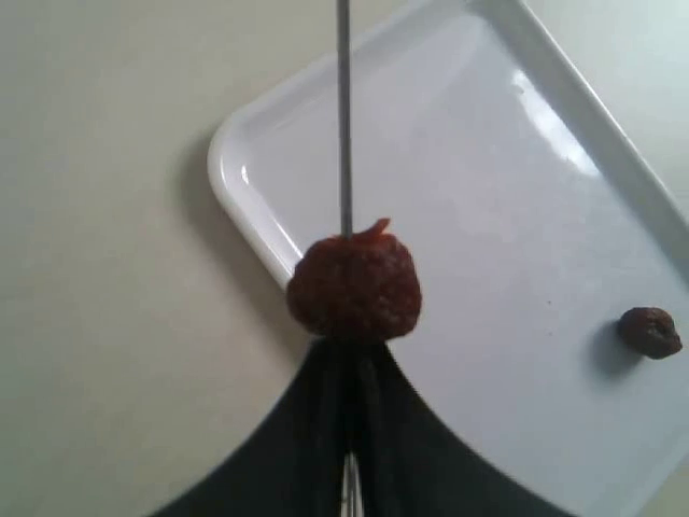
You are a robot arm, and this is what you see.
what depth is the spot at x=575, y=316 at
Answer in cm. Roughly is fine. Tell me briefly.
Relative to the camera, the spot at x=575, y=316 sits at a depth of 27 cm.
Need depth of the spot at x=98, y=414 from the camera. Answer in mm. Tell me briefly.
The range from the camera to the spot at x=98, y=414 is 219 mm.
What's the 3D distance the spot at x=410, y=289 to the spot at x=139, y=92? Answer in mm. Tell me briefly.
The spot at x=410, y=289 and the spot at x=139, y=92 sit about 192 mm from each other.
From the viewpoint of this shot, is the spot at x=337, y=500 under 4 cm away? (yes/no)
No.
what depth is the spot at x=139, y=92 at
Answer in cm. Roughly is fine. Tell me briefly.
The camera sees the spot at x=139, y=92 at a depth of 25 cm.
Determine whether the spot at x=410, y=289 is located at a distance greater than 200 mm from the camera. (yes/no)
No.
